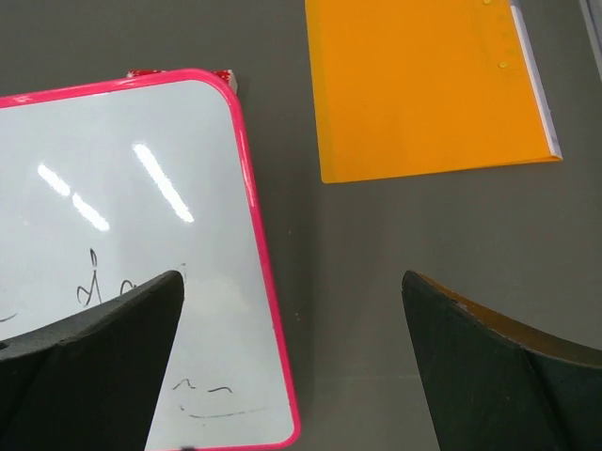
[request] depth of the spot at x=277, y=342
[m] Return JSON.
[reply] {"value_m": 0.265}
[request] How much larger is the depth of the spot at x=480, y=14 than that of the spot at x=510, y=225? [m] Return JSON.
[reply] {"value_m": 0.056}
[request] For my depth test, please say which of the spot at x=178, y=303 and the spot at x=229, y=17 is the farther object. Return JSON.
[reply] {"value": "spot at x=229, y=17"}
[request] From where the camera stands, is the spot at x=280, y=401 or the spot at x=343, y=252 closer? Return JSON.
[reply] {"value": "spot at x=280, y=401"}
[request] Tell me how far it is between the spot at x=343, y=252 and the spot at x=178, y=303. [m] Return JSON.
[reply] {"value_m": 0.250}
